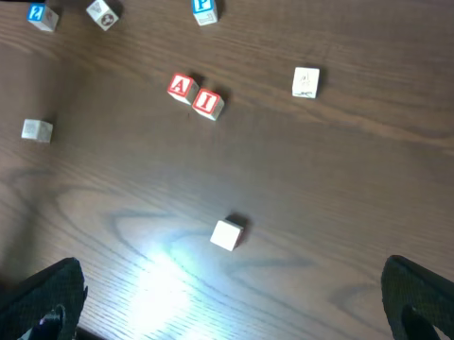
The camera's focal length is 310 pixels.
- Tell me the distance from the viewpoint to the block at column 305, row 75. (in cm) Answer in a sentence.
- The block at column 305, row 75 is at a depth of 39.3 cm.
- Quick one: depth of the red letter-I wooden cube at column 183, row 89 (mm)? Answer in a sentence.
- The estimated depth of the red letter-I wooden cube at column 183, row 89 from the camera is 425 mm.
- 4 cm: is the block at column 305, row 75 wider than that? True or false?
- false
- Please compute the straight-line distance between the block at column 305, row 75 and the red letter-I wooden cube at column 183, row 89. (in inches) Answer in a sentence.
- The block at column 305, row 75 and the red letter-I wooden cube at column 183, row 89 sit about 6.4 in from each other.
